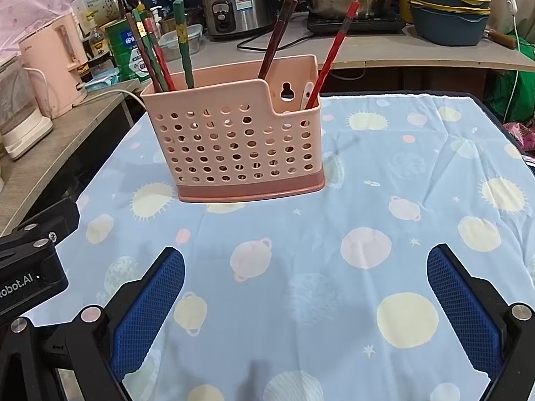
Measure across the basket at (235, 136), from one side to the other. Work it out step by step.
Physical size ≈ 15.9 cm
Opposite edges: (227, 64), (244, 200)
Size in pixels = √((244 - 227)² + (200 - 64)²) = 137 px
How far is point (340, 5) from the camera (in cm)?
75.0
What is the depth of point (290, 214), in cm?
32.6
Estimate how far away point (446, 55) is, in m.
0.633
